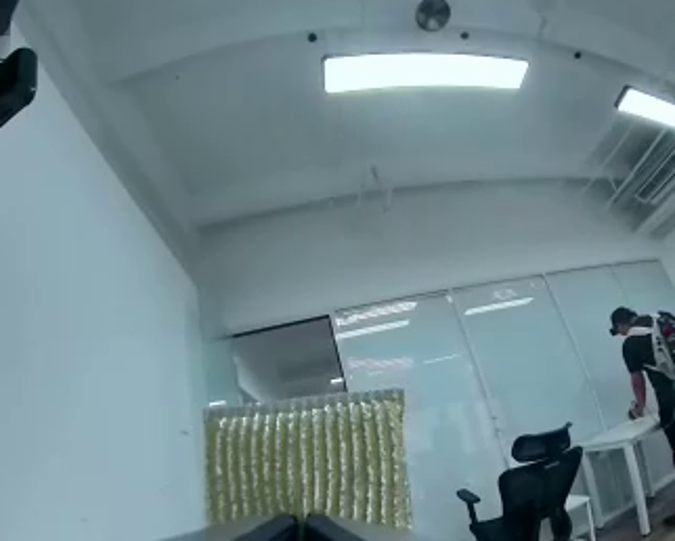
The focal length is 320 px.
- Depth estimate for pixel <110, 149>, please. I need it in metres.
- 1.70 m
- What's the camera's distance to pixel <179, 518> in metres?
- 0.98 m
- How far back from pixel <156, 261> is pixel <296, 263> along the optical axis in metres?
- 1.37 m
- From the camera, how far is pixel <309, 351> in metres?
- 2.69 m
- Quick one: depth of pixel <273, 313> in metres?
- 2.73 m
- Give an estimate of the distance between pixel <296, 263> and pixel <460, 292>. I need it in metres.
- 1.54 m
- Tell me the distance between the camera and pixel <460, 292>. I need it in metres.
- 2.89 m
